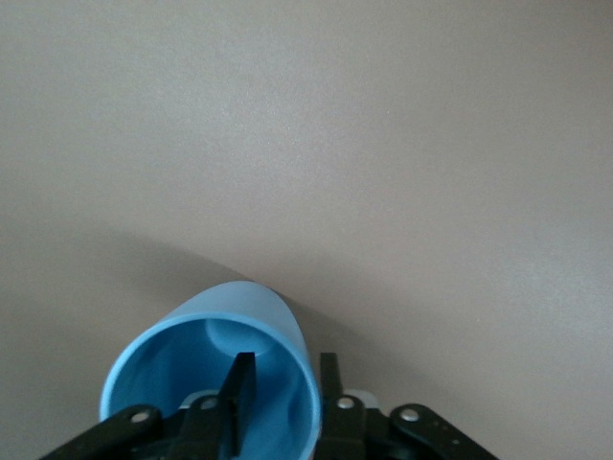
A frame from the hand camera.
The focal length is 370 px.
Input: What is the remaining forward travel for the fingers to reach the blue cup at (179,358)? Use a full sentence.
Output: To be level with the blue cup at (179,358), the gripper must still advance 0.014 meters.
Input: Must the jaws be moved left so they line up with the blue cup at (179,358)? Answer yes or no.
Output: Yes.
